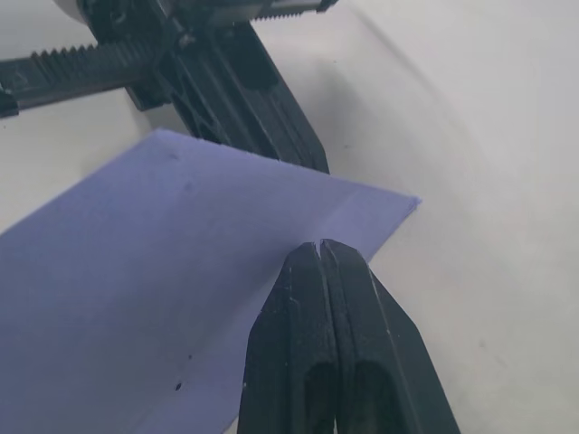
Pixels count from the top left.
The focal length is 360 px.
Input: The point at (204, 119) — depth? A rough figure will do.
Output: 0.10 meters
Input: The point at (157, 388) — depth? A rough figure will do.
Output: 0.08 meters
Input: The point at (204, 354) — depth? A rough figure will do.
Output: 0.08 meters
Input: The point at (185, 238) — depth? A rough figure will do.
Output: 0.09 meters
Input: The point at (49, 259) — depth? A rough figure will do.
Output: 0.08 meters
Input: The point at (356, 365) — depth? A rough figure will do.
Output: 0.06 meters
